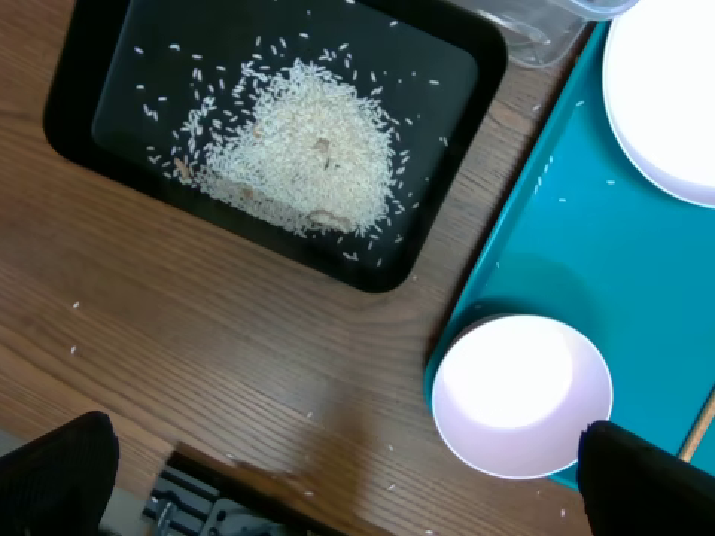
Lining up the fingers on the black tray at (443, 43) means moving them 6.3 centimetres right and 6.6 centimetres up.
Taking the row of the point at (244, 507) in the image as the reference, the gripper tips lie above it.
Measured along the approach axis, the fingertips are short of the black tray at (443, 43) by 29.1 centimetres.
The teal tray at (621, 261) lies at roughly 34.7 centimetres from the camera.
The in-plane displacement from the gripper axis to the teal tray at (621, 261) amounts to 19.6 centimetres right and 7.5 centimetres down.
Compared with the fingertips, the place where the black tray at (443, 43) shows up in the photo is higher.
